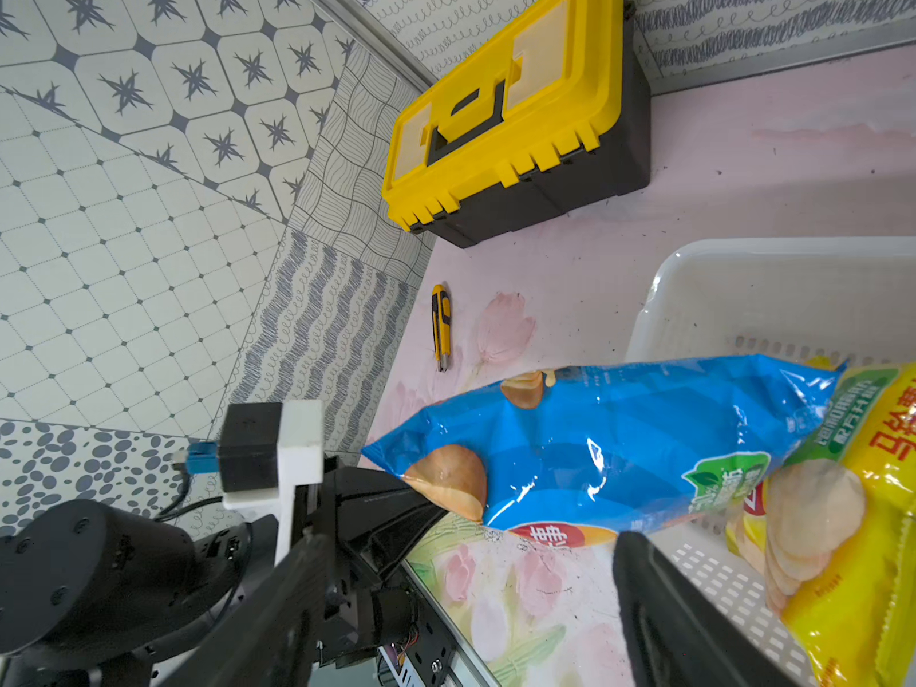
Query: Robot self-check: advance 6 in in gripper direction; still short of the blue chip bag located at 607,453?
Result: No
Query: Camera view: the blue chip bag located at 607,453 left or right of the gripper?
Result: Right for the blue chip bag located at 607,453.
